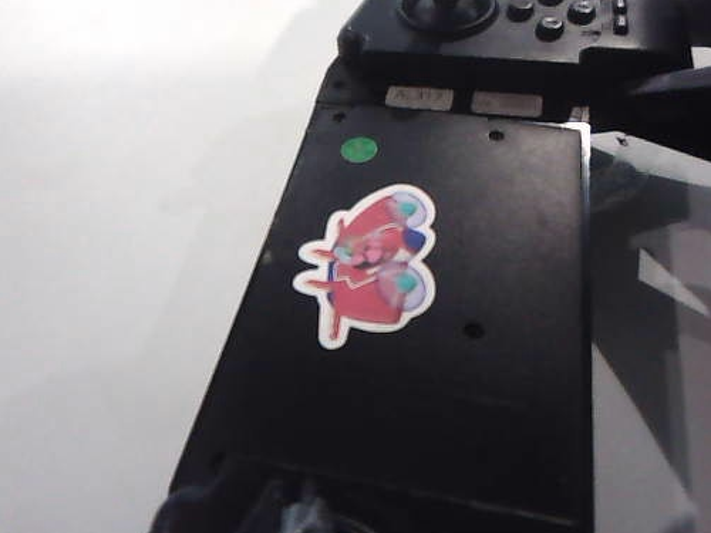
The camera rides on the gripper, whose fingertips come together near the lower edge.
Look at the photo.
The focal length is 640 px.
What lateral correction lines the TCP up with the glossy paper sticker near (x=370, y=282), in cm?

right by 1.3 cm

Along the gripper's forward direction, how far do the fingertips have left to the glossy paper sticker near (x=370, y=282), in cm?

about 6.6 cm

